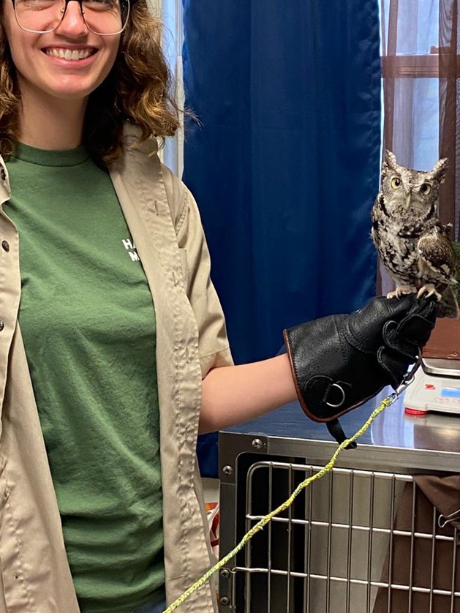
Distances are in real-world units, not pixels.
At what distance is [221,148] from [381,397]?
2.32 ft

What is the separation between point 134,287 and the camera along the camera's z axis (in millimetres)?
1176

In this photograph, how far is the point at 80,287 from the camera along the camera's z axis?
44.3 inches

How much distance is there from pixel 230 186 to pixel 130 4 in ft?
3.15

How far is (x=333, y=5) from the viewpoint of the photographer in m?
2.04

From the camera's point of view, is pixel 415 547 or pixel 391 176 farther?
pixel 415 547

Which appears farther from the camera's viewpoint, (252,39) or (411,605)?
(252,39)

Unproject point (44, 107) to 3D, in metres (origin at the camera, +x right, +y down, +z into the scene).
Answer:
(-0.22, -0.24, 1.15)

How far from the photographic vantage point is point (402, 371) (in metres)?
1.28

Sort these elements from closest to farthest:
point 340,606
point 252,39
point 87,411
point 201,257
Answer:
point 87,411 → point 201,257 → point 340,606 → point 252,39

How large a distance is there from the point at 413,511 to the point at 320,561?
0.31 metres

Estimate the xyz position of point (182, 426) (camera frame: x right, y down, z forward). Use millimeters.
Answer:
(-59, 148, 1213)

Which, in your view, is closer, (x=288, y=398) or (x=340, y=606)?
(x=288, y=398)

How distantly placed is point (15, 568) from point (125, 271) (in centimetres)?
36

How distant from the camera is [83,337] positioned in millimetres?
1106

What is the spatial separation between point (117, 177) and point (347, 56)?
0.97 metres

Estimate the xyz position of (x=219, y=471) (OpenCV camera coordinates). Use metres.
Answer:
(-0.02, 0.26, 1.57)

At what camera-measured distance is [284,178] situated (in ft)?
6.94

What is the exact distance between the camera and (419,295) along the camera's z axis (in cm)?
127

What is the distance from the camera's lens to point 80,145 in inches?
47.7

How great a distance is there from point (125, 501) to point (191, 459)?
112mm

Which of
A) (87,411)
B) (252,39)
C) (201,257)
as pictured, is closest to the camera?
(87,411)

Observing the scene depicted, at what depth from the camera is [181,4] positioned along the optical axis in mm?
2177
